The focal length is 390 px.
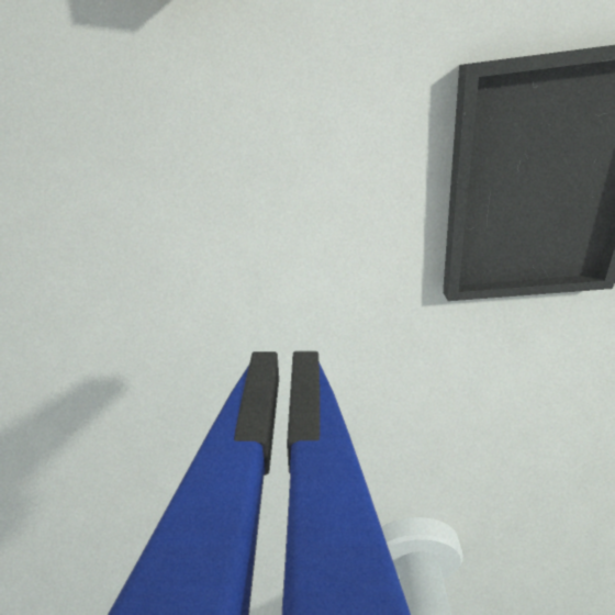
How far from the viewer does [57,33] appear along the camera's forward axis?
0.193 m

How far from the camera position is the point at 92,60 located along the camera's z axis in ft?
0.649

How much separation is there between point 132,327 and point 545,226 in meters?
0.281

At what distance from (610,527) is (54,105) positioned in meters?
0.568

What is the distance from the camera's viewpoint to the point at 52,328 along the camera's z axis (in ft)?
0.932

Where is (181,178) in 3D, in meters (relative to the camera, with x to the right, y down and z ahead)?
(-0.074, -0.076, 0.226)

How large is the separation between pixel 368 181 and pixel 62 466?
1.231 feet

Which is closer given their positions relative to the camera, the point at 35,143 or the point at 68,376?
the point at 35,143

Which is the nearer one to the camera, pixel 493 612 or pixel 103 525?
pixel 103 525

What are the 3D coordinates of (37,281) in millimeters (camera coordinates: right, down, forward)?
(-185, -18, 265)

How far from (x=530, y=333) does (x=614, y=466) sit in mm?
174

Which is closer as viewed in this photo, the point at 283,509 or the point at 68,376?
the point at 68,376

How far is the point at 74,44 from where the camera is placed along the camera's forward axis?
195mm

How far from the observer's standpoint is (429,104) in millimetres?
202

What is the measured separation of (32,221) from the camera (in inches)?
9.56

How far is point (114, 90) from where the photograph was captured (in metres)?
0.204

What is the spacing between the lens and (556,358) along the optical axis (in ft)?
0.917
